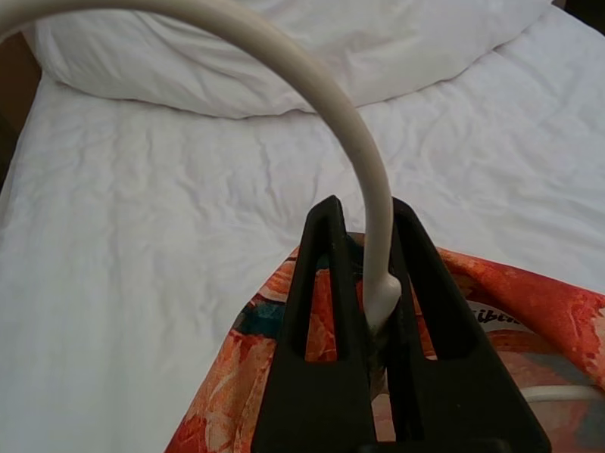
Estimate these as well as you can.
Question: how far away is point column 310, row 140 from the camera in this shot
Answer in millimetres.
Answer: 851 mm

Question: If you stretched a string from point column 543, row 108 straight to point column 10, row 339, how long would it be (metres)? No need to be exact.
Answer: 0.85 m

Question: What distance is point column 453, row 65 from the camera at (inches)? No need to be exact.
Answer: 35 in

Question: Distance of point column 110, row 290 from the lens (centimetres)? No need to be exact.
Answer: 66 cm

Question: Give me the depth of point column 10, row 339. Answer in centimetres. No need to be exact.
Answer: 62 cm

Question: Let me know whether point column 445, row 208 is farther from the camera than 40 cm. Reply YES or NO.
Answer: YES

